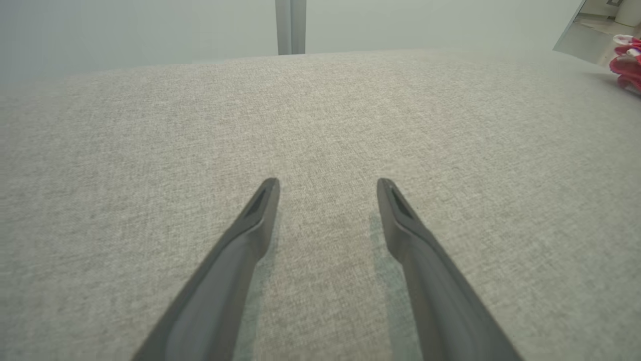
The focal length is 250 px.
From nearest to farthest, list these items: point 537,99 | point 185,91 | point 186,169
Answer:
point 186,169 < point 185,91 < point 537,99

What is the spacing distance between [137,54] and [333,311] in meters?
0.61

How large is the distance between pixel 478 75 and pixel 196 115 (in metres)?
0.28

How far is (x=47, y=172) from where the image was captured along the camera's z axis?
0.405ft

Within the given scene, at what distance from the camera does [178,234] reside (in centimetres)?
10.4

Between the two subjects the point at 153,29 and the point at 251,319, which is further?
the point at 153,29

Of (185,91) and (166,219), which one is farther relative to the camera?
(185,91)

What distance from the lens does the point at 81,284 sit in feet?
0.29

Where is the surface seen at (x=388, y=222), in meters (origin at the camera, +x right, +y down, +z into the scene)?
(0.025, 0.018, 0.088)

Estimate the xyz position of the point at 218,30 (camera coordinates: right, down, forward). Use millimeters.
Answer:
(-212, -297, 506)

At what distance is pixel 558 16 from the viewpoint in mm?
793

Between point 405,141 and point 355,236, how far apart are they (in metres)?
0.08

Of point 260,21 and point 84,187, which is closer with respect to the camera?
point 84,187

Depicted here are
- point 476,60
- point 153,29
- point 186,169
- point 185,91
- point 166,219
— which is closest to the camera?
point 166,219

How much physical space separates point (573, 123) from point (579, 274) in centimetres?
16.4

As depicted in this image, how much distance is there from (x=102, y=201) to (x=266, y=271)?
8.8cm

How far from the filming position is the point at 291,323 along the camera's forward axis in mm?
85

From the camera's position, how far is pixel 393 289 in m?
0.10

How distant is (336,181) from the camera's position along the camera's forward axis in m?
0.13

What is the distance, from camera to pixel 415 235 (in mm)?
76

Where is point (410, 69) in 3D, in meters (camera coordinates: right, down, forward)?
(0.098, -0.110, 0.261)

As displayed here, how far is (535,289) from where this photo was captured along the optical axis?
9.9 centimetres

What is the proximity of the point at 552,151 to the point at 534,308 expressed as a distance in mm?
128
